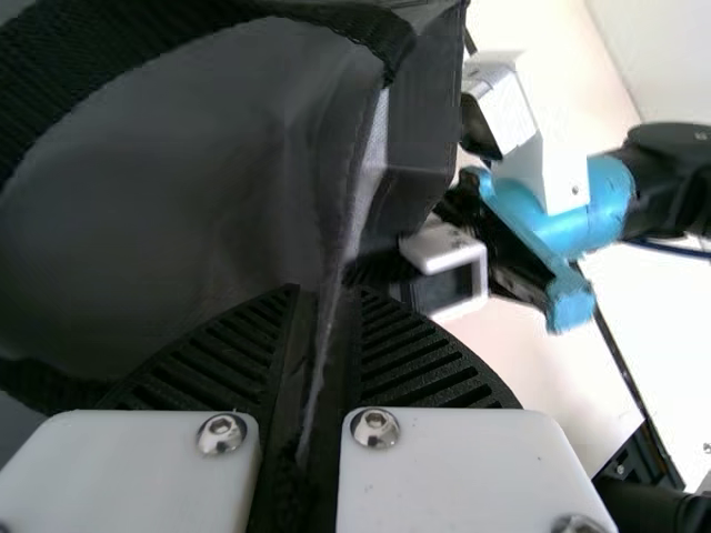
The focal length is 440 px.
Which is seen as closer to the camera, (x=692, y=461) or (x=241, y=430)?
(x=241, y=430)

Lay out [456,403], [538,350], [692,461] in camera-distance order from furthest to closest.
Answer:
1. [692,461]
2. [538,350]
3. [456,403]

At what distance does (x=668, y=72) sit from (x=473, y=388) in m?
0.76

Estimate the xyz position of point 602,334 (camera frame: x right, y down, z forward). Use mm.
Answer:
(288, 88, 501)

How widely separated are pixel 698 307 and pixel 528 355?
1.230 ft

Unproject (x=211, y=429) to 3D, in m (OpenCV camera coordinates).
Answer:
(-0.023, 0.027, 0.069)

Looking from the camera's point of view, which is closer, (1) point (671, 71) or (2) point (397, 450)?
(2) point (397, 450)

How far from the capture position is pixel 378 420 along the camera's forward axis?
7.2 centimetres

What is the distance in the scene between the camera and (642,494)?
1.326ft

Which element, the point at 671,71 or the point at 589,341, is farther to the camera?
the point at 671,71

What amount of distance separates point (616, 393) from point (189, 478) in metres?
0.55

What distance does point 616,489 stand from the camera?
1.402 ft

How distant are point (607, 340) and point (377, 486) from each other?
53.2cm

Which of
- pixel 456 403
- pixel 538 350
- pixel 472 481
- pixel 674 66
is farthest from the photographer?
pixel 674 66

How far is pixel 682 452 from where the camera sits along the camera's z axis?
0.53m

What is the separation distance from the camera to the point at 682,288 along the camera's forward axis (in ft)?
2.02

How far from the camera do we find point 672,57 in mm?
619

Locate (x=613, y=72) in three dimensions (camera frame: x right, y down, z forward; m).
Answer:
(0.396, -0.287, 0.658)

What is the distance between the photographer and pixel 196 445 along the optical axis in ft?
0.22

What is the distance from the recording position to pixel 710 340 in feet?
2.02

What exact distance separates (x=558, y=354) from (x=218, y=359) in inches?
17.53

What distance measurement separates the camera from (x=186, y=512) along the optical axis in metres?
0.06

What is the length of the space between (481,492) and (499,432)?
0.01 metres
